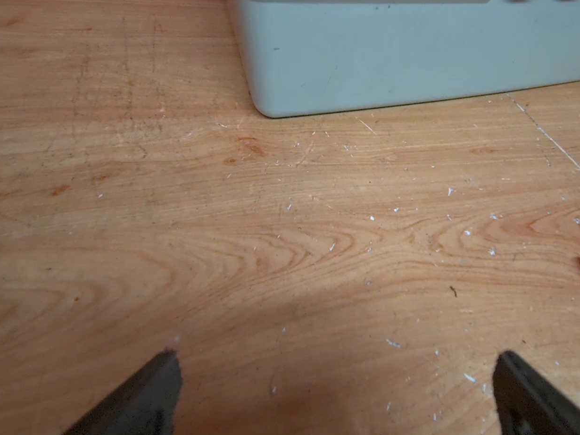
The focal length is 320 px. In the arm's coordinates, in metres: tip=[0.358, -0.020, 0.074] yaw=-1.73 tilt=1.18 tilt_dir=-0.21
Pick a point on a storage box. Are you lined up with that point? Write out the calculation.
Storage box: pixel (394, 7)
Spot straight below the gripper: (315, 401)
Gap right in the picture ≈ 0.033 m
Gap up in the picture ≈ 0.174 m
Picture right, in the arm's axes = (cos(yaw), sin(yaw)) = (cos(-1.73), sin(-1.73)) = (-0.159, -0.987)
Picture up, in the arm's axes = (-sin(yaw), cos(yaw)) = (0.987, -0.159)
Move = gap right × picture right + gap up × picture up = 0.033 × (-0.159, -0.987) + 0.174 × (0.987, -0.159) = (0.166, -0.060) m
Target = tip + move = (0.358, -0.020) + (0.166, -0.060) = (0.524, -0.080) m
Distance to move = √(0.166² + (-0.060)²) = 0.177 m
Lined up (within 0.02 m)? 0.177 ≥ 0.02, so no
